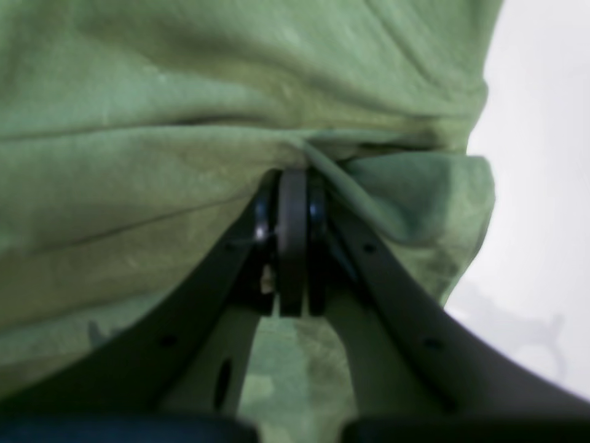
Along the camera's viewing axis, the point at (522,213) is 10.9 cm out.
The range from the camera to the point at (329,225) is 9.2 cm.
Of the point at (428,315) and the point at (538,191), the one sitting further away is the point at (538,191).
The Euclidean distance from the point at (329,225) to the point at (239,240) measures 2.4 cm.
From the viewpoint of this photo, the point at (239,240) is 8.6 cm away.
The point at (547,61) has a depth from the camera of 9.2 cm.
